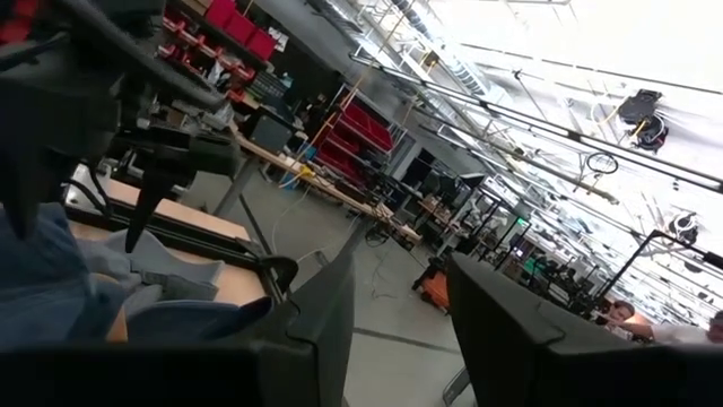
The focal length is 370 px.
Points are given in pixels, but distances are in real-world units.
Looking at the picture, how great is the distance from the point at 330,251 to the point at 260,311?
3.373 meters

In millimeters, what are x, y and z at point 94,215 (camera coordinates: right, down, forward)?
(-402, 15, 538)

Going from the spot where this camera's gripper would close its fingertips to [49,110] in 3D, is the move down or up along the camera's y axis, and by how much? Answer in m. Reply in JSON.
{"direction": "up", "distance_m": 0.065}

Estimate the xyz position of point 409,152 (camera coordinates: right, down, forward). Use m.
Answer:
(0.718, -0.827, 5.640)

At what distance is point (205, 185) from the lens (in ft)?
10.767

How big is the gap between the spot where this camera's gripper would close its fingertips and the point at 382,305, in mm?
3455

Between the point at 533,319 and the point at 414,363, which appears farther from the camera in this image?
the point at 414,363

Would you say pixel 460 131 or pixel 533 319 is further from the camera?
pixel 460 131

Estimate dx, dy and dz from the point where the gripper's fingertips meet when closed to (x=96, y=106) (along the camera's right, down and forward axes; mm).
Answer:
(-144, -68, 71)

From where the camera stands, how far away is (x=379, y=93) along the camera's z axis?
5.456 meters

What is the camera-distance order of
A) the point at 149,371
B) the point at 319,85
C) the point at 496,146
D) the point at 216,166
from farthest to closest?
1. the point at 496,146
2. the point at 319,85
3. the point at 216,166
4. the point at 149,371

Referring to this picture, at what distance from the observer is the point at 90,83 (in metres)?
0.185

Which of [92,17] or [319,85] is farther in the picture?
[319,85]

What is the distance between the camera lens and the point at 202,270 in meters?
0.555

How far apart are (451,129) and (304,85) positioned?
236.3 cm

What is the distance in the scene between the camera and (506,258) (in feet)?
17.681

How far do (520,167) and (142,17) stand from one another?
19.188 feet

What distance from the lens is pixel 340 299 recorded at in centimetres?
7.7

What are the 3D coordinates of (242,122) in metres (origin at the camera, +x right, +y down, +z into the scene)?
(-0.775, -0.531, 2.329)

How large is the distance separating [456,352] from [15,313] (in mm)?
3709

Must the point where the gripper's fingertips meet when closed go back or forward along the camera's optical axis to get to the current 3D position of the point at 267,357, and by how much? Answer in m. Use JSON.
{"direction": "back", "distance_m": 0.070}

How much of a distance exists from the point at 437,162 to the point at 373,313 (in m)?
3.240

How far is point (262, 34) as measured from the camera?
6.645 feet

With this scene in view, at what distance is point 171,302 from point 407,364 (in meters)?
2.615

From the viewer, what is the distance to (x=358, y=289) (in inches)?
134.49

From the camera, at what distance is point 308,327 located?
6.3 centimetres

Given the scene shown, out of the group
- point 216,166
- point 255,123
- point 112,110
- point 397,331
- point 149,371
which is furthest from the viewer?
point 397,331
